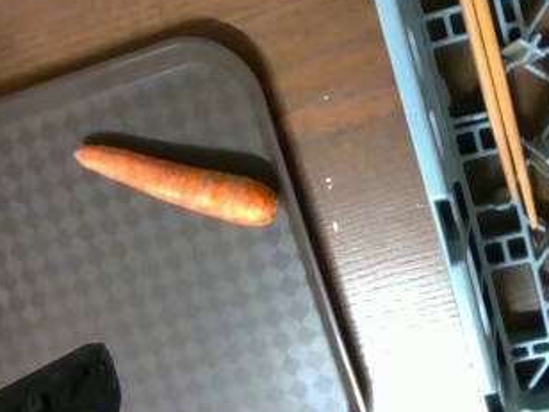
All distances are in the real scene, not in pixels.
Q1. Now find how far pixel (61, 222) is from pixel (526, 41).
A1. Roughly 0.322m.

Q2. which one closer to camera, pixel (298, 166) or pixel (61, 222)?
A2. Pixel (298, 166).

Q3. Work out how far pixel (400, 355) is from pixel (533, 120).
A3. Roughly 0.173m.

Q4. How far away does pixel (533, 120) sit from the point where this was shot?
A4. Roughly 0.312m.

